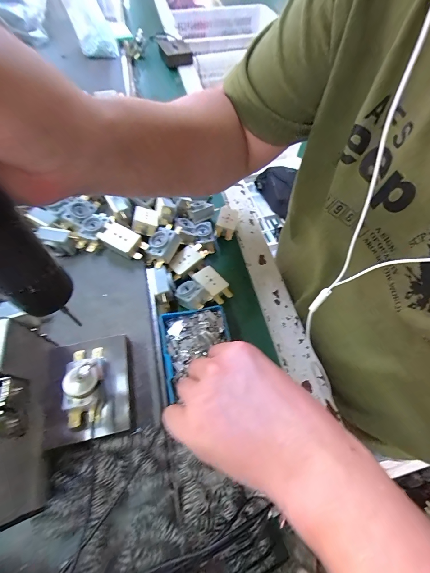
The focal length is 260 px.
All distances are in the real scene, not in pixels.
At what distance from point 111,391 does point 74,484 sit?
0.226ft

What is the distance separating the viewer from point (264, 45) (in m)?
0.23

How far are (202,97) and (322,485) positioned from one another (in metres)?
0.32

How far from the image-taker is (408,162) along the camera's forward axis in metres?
0.19

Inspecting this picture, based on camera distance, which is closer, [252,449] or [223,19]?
[252,449]

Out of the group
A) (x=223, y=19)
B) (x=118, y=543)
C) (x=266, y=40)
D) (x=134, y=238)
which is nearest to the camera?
(x=118, y=543)

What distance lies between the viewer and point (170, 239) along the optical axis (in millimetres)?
311

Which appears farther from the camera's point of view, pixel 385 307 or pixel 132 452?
pixel 385 307

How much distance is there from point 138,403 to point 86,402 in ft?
0.15

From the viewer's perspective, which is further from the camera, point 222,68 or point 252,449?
point 222,68

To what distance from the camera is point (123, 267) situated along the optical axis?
0.31 metres

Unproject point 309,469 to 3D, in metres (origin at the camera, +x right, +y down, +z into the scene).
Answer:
(0.049, 0.094, 0.134)

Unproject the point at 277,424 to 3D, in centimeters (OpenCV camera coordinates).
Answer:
(3.6, 7.9, 14.8)

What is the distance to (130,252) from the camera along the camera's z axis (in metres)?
0.30

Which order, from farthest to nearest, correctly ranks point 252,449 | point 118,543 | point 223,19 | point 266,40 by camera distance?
1. point 223,19
2. point 266,40
3. point 118,543
4. point 252,449

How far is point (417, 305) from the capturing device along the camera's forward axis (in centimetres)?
20.0

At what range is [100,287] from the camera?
0.29 m

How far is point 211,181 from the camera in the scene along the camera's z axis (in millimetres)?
261

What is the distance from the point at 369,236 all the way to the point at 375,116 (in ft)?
0.31

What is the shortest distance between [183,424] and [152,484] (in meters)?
0.08

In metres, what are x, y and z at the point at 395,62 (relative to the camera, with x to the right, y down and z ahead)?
(0.117, -0.145, 0.168)

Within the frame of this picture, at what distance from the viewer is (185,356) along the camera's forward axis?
27.0 cm

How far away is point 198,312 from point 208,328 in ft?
0.07
